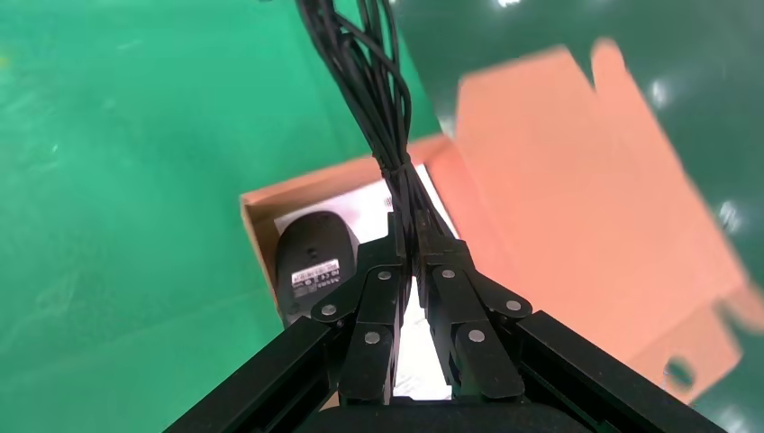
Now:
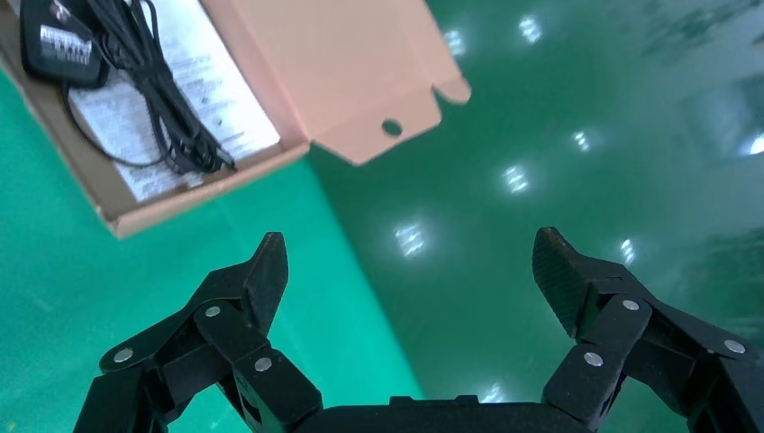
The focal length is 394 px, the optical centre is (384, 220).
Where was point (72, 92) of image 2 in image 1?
hidden
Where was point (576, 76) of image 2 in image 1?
out of view
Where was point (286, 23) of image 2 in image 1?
[545, 239]
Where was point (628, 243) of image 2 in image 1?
out of view
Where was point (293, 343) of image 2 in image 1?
out of view
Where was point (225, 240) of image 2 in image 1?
out of view
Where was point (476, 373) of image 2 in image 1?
out of view
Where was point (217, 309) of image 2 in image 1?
on the gripper
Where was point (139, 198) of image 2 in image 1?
out of view
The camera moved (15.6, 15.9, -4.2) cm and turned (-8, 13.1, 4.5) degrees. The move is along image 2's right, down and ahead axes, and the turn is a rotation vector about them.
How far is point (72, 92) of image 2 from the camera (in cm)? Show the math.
In image 1: hidden, so can't triangulate
Depth ≈ 32.6 cm
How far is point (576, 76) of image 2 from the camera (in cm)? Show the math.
In image 1: out of view, so can't triangulate
Depth ≈ 67.3 cm
